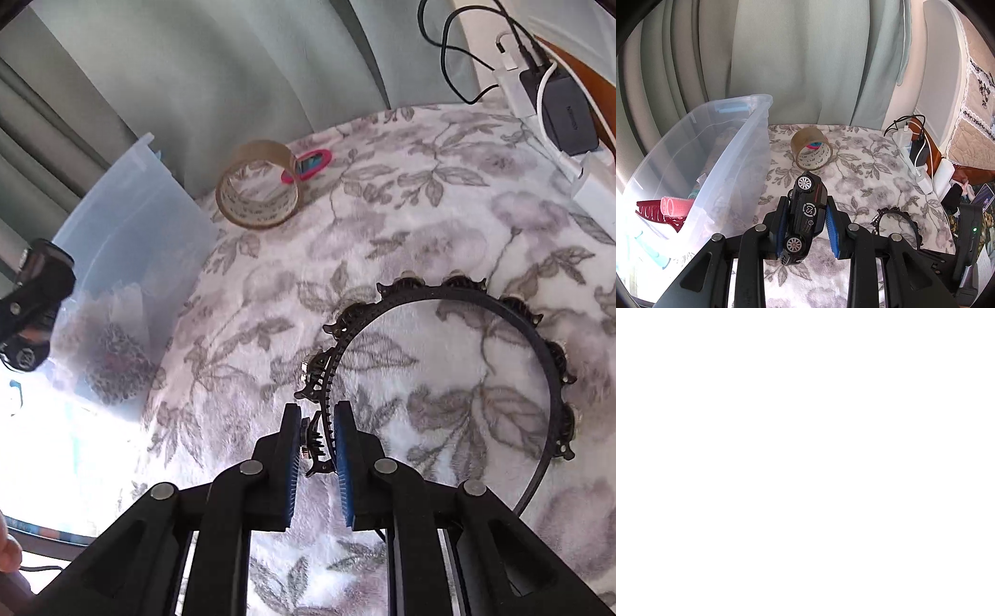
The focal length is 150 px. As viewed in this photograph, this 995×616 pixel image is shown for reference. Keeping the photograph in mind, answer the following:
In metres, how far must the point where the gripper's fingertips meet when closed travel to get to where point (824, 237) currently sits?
0.14

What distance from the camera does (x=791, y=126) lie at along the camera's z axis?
1.511 feet

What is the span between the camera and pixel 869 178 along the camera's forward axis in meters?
0.32

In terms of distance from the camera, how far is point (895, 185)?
298 millimetres

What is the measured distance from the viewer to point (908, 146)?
36.8 cm

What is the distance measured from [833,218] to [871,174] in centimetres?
27.8

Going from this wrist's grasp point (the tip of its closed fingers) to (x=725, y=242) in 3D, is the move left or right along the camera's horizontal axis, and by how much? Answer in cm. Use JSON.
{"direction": "left", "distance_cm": 4.5}

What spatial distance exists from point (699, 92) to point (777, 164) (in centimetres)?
34.0

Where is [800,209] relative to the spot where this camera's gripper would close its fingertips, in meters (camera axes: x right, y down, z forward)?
(-0.002, -0.003, -0.036)

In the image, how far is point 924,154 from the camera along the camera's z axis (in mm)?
275

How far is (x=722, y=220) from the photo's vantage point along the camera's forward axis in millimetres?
146

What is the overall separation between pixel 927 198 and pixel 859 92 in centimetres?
34.6

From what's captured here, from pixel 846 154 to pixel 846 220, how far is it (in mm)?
312

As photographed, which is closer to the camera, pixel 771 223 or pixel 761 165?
pixel 771 223

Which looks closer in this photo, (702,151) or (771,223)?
(771,223)

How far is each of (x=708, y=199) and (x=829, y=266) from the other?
0.20 metres

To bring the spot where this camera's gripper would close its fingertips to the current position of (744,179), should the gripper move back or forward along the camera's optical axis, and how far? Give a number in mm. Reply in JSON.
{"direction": "forward", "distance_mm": 74}

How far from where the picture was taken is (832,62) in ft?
0.97

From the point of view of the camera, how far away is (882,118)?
1.464ft

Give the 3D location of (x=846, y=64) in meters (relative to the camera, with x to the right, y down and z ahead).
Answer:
(0.105, -0.248, 0.291)

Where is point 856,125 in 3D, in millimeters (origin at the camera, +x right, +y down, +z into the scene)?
(174, -128, 459)

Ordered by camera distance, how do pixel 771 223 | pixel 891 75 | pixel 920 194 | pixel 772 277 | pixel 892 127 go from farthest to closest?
1. pixel 892 127
2. pixel 891 75
3. pixel 920 194
4. pixel 772 277
5. pixel 771 223

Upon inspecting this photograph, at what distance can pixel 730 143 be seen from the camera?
5.81 inches

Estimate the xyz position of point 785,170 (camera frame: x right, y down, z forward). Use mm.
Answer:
(-45, 19, 338)

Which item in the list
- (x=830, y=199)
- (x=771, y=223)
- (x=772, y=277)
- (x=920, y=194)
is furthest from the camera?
(x=920, y=194)

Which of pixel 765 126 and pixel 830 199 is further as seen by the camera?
pixel 765 126

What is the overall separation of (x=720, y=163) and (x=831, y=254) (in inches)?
8.28
